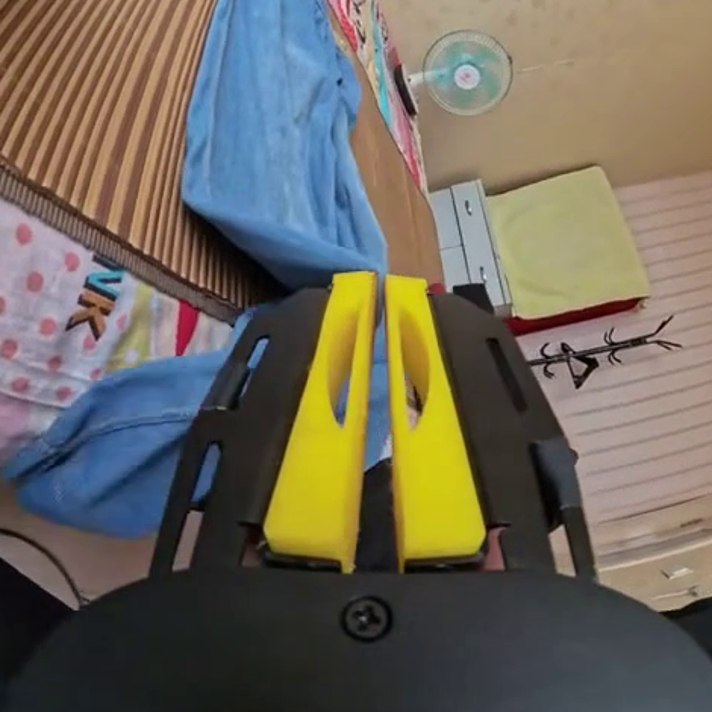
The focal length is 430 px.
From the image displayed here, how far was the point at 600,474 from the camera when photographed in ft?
8.751

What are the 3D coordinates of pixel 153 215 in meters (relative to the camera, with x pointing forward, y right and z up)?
(0.288, -0.152, 0.099)

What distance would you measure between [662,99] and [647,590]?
2.900 metres

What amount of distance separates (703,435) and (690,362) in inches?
21.14

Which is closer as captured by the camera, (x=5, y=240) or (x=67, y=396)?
(x=5, y=240)

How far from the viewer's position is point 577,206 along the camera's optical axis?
271.5cm

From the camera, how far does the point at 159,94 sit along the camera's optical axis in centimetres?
29.3

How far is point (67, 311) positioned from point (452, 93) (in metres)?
2.037

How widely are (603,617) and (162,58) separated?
1.418ft

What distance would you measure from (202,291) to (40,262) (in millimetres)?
151

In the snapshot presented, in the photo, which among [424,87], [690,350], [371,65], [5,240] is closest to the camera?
[5,240]

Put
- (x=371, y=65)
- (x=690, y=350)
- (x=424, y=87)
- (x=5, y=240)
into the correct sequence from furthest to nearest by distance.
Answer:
(x=690, y=350)
(x=424, y=87)
(x=371, y=65)
(x=5, y=240)

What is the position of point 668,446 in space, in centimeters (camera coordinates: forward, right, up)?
(250.3, 215.9, -71.4)

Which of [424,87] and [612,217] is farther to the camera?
[612,217]

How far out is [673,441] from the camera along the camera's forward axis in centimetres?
249.5

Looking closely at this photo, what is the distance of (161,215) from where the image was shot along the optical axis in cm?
29.6

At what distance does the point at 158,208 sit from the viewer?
0.963ft

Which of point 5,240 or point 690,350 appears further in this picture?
point 690,350

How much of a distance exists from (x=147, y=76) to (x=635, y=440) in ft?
10.670

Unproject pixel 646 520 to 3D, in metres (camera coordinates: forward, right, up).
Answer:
(2.489, 1.978, -1.228)

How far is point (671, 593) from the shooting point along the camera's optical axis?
1.250 m

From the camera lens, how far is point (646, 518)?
249.2 cm

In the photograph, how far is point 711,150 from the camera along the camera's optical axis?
2457 mm
